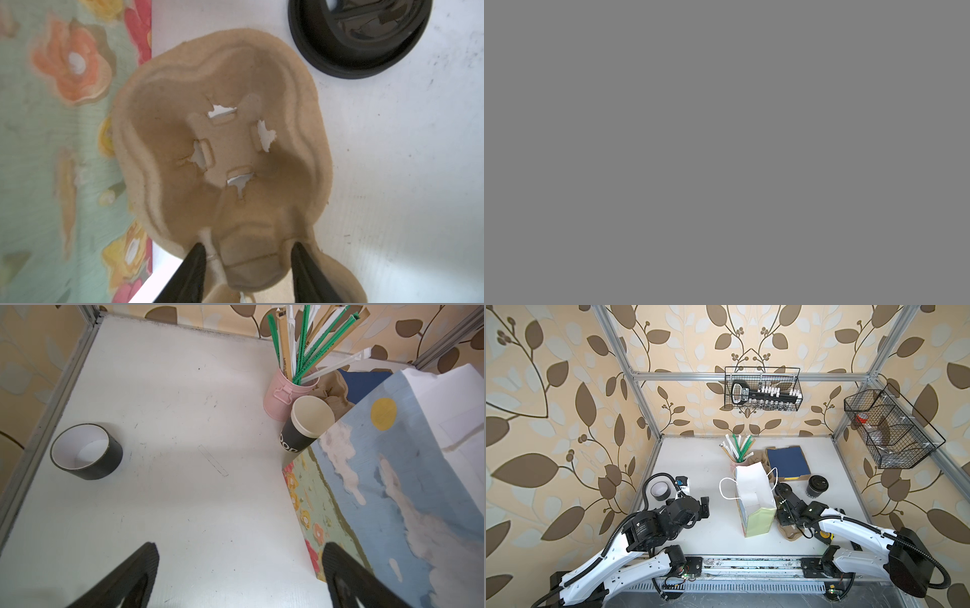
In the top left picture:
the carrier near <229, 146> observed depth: 0.137 meters
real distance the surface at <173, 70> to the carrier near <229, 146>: 0.061 meters
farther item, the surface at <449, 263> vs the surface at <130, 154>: the surface at <449, 263>
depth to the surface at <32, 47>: 0.069 meters
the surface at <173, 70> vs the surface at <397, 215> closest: the surface at <173, 70>
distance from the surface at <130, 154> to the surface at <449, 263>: 0.220 meters
